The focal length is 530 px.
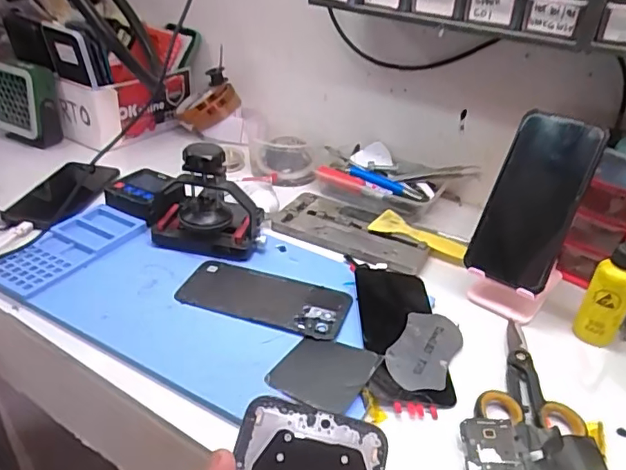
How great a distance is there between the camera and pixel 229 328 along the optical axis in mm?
464

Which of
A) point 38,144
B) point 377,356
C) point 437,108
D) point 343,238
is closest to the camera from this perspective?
point 377,356

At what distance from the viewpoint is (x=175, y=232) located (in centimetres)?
54.8

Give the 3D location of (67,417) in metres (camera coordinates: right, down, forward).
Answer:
(-0.232, 0.172, 0.501)

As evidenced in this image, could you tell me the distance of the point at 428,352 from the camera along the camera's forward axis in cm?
45.6

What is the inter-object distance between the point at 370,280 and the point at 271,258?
10.9cm

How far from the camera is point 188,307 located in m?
0.483

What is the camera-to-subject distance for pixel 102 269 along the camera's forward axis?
52.4cm

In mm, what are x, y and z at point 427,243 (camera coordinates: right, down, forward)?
(128, 10, 594)

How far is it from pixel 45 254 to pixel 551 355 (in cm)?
48.9

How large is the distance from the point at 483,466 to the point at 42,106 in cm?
71.4

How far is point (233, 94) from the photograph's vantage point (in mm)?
821

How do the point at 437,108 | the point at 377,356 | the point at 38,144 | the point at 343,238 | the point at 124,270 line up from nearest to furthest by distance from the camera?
the point at 377,356 < the point at 124,270 < the point at 343,238 < the point at 437,108 < the point at 38,144

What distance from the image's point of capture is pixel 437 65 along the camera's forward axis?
661mm

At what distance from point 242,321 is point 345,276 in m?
0.119

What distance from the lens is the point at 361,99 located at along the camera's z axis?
73.1 centimetres

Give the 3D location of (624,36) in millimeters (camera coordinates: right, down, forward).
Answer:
(260, -166, 443)

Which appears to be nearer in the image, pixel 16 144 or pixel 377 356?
pixel 377 356

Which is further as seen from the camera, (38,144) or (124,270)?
(38,144)

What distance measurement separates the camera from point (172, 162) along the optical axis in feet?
2.694

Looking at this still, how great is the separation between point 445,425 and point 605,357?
0.614 ft

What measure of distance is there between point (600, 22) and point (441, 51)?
0.742 ft
